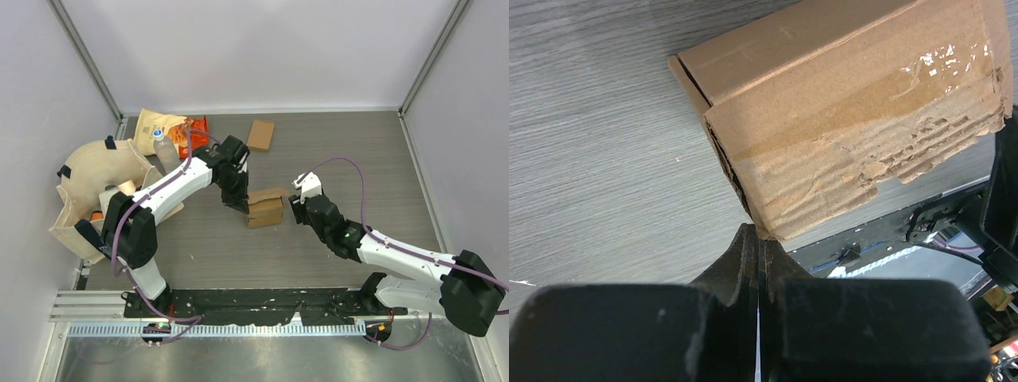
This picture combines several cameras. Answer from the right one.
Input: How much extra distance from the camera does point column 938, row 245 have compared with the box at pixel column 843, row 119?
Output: 40.5 cm
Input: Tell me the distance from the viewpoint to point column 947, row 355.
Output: 3.0 cm
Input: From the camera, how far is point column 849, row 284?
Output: 3.5 cm
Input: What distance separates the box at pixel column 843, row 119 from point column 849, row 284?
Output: 8.8 cm
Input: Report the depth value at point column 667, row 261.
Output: 30.3 cm
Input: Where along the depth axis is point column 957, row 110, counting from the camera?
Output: 12.0 cm
